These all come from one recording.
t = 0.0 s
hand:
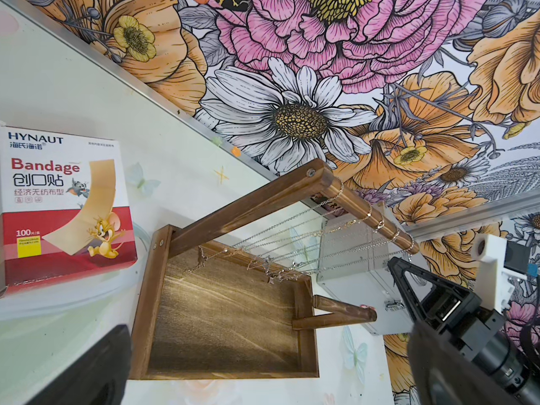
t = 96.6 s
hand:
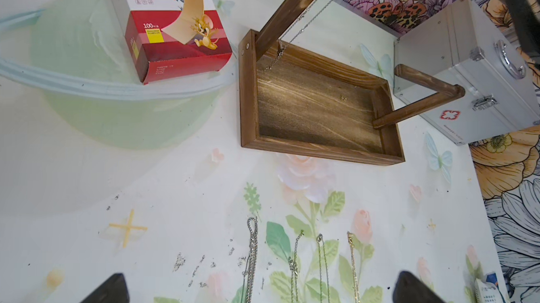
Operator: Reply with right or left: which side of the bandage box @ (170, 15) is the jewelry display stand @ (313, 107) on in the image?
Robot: right
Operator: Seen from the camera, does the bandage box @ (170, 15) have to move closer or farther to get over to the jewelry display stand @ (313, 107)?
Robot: farther
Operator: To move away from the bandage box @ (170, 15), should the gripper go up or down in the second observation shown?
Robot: down
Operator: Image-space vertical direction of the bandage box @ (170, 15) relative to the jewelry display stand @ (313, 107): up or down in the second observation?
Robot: up
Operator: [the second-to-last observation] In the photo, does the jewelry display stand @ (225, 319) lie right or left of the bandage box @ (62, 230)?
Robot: right
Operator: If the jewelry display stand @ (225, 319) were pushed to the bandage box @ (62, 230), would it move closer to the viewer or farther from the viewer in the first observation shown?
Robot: closer
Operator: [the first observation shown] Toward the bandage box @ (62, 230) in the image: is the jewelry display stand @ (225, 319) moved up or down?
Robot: up
